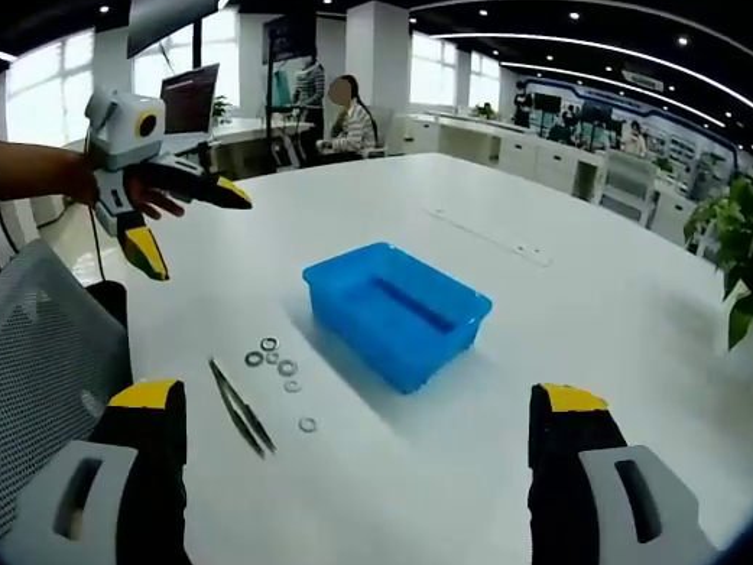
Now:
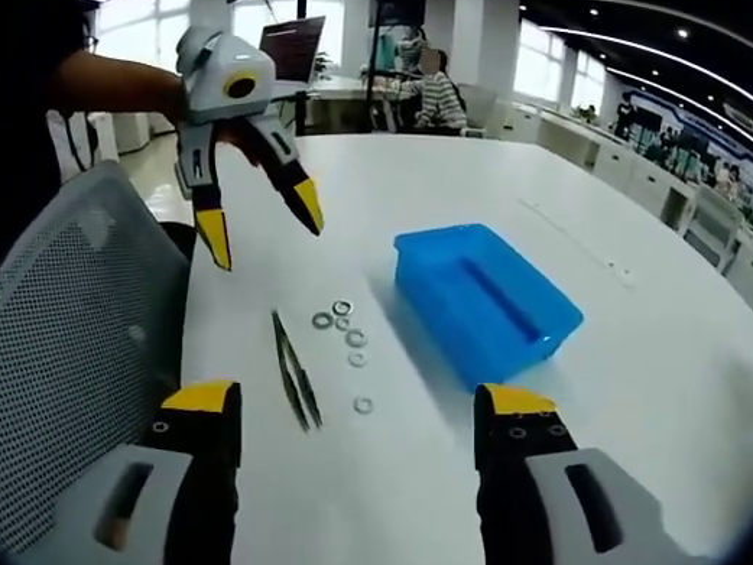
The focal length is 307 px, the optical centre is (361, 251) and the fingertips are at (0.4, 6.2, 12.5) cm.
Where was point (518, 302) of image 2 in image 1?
[428, 304]
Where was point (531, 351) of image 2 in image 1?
[447, 345]
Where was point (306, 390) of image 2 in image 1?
[254, 422]
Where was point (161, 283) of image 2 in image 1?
[104, 352]
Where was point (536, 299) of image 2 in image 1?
[444, 298]
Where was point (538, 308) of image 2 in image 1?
[447, 305]
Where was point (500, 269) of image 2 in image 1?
[407, 278]
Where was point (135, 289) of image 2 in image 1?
[81, 359]
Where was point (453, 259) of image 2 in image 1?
[361, 279]
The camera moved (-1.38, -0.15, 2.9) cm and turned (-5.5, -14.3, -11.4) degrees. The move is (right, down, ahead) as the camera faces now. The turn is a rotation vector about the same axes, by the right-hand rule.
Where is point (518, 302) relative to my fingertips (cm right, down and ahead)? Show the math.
Match in image 1: (428, 304)
Lens distortion: too large to triangulate
Depth ≈ 29.0 cm
Right of the camera ≈ 16.4 cm
Down from the camera ≈ 5.4 cm
From the fingertips = (right, down, depth) - fingertips = (16.4, 5.4, 29.0) - (0.4, 6.2, 12.5) = (16.0, -0.8, 16.5) cm
Would closing now pinch that exact spot? no
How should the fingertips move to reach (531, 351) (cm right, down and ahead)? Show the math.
Match in image 1: (447, 345)
Lens distortion: too large to triangulate
Depth ≈ 18.8 cm
Right of the camera ≈ 12.2 cm
Down from the camera ≈ 7.2 cm
From the fingertips = (right, down, depth) - fingertips = (12.2, 7.2, 18.8) - (0.4, 6.2, 12.5) = (11.8, 1.0, 6.3) cm
Would closing now pinch that exact spot? no
